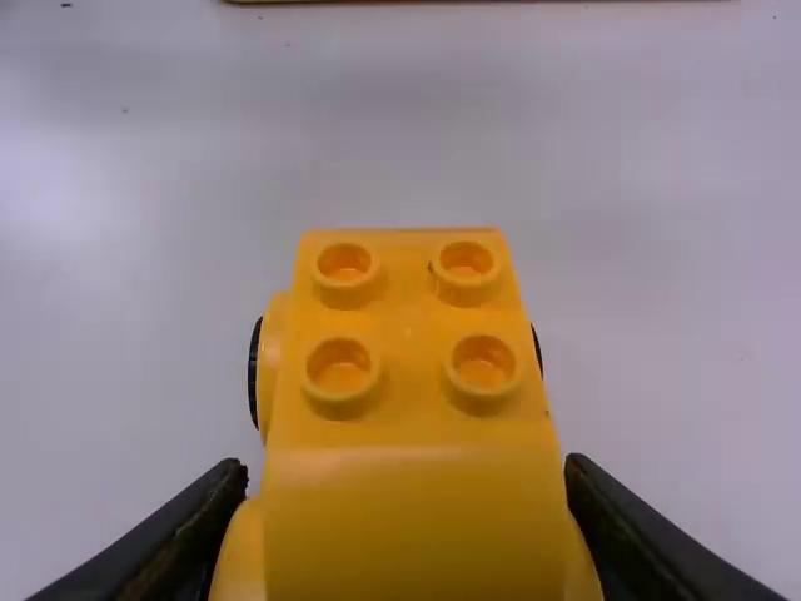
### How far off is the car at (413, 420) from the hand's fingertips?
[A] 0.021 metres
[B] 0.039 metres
B

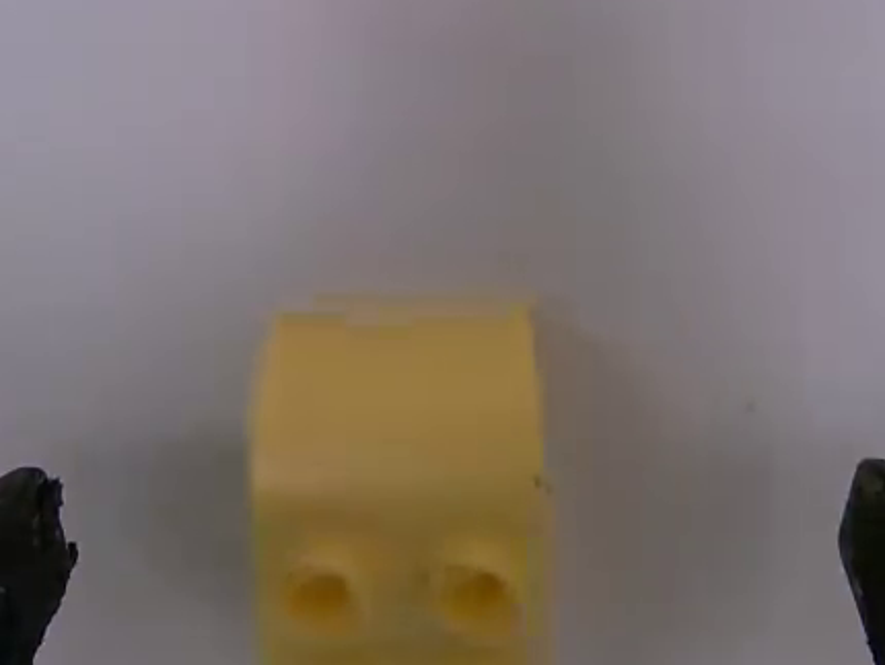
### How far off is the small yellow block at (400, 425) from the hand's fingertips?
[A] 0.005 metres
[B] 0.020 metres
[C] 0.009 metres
B

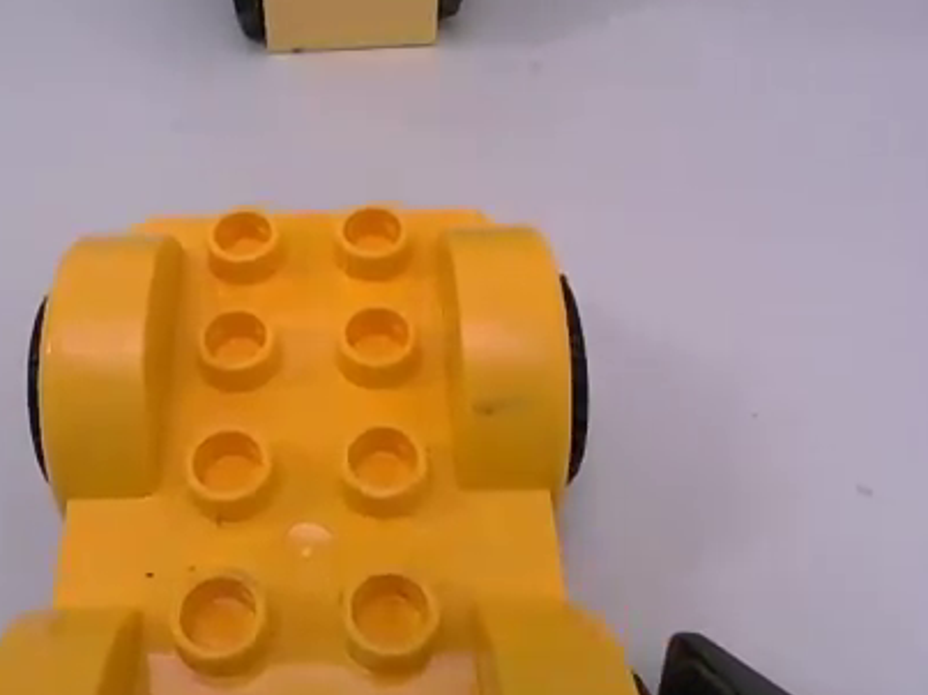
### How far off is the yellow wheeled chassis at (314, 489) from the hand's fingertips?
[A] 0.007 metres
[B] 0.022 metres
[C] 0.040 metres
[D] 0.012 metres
B

